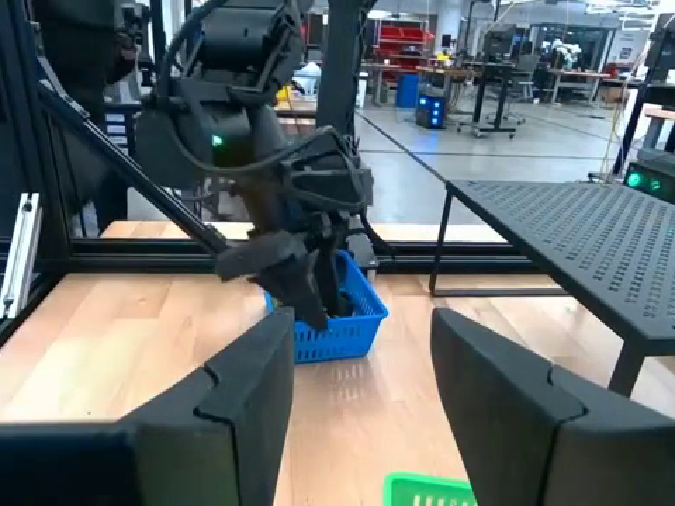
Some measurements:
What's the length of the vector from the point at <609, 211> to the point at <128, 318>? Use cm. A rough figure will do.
53 cm
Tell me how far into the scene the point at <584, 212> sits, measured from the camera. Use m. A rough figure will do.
0.46 m
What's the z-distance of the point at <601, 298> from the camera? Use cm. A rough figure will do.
29 cm
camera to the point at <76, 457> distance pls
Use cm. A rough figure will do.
3 cm
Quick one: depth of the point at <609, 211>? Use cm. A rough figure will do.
47 cm
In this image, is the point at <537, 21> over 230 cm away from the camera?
Yes
